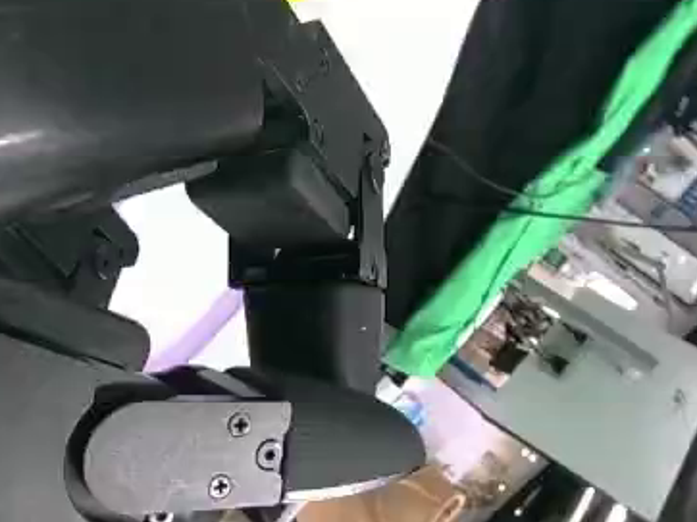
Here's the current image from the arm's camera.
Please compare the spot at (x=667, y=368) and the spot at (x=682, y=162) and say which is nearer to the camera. I'd say the spot at (x=667, y=368).
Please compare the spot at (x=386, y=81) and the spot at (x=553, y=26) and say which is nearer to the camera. I'd say the spot at (x=386, y=81).
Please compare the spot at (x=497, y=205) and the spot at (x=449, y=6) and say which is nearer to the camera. I'd say the spot at (x=449, y=6).
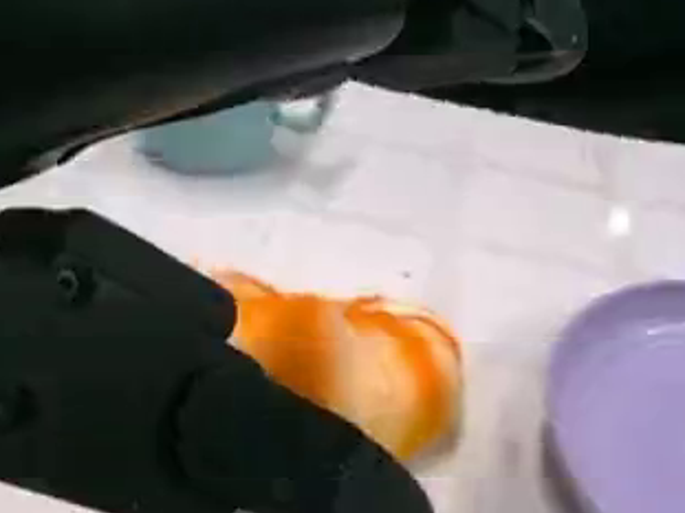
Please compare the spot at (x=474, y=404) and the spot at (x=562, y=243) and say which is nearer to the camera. I'd say the spot at (x=474, y=404).
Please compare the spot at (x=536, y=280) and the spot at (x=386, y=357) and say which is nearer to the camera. I'd say the spot at (x=386, y=357).
